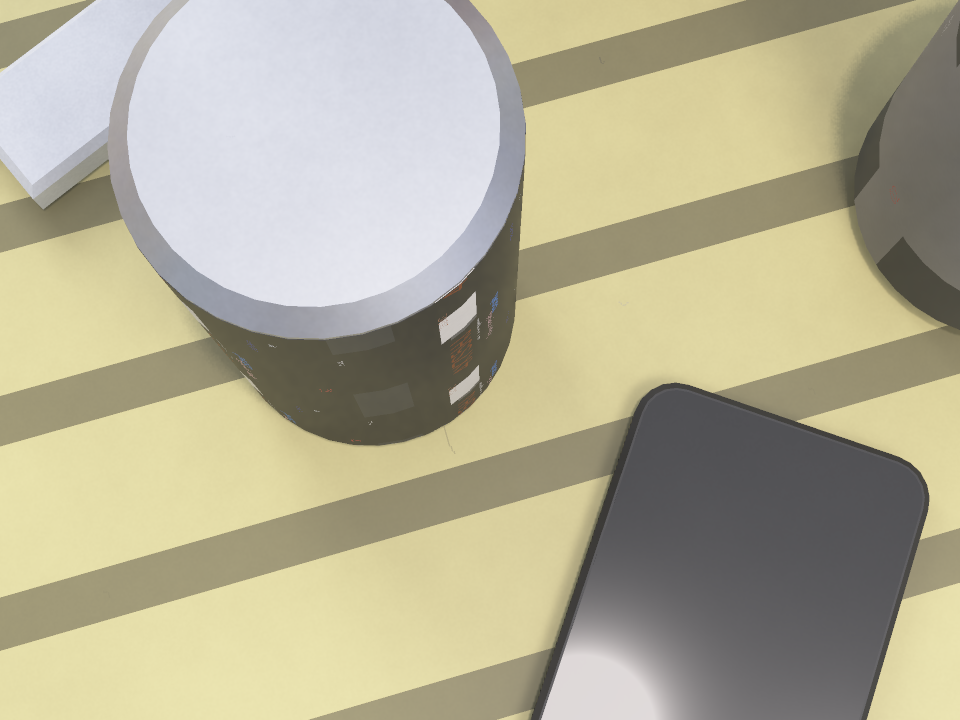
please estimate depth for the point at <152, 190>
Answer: 232 mm.
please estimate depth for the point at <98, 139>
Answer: 350 mm.
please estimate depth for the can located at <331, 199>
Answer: 231 mm.
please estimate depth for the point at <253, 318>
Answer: 230 mm.
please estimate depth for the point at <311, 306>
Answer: 228 mm.
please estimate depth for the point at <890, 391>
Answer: 348 mm.
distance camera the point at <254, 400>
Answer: 349 mm.
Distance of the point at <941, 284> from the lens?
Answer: 326 mm.
